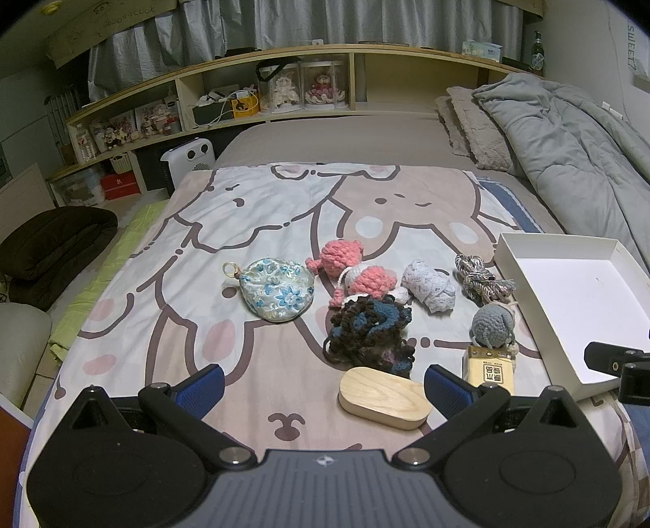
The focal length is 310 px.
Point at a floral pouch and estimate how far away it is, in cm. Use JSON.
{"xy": [278, 294], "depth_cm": 35.7}
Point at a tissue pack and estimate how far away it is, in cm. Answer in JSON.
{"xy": [490, 369], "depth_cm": 27.4}
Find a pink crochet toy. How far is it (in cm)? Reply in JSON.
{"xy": [358, 270], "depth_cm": 36.1}
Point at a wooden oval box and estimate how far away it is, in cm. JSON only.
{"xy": [384, 398], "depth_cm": 26.5}
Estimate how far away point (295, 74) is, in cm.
98.8
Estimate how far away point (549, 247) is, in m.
0.41
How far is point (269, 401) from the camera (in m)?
0.28
